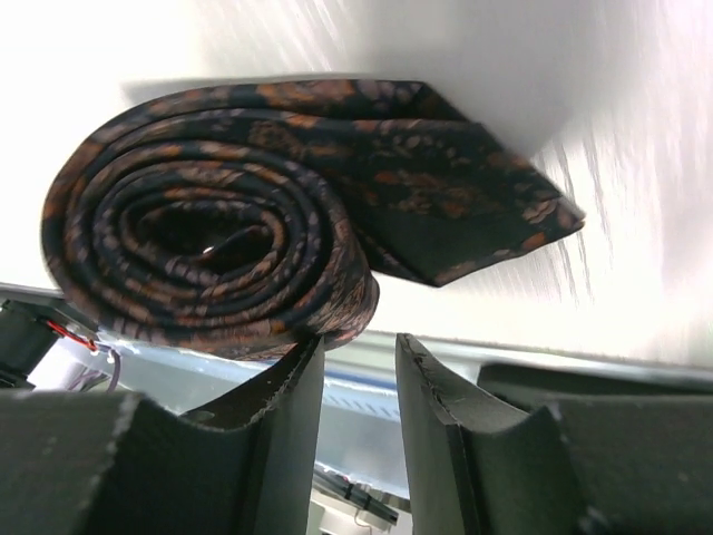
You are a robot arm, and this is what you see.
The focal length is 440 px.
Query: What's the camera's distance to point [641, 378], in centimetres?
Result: around 17.2 cm
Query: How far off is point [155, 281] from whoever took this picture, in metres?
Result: around 0.140 m
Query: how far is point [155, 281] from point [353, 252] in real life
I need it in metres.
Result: around 0.064 m
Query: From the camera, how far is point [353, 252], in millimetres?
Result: around 135 mm
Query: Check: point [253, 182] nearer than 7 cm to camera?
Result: nope
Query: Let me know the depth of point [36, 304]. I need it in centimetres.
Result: around 46.1 cm
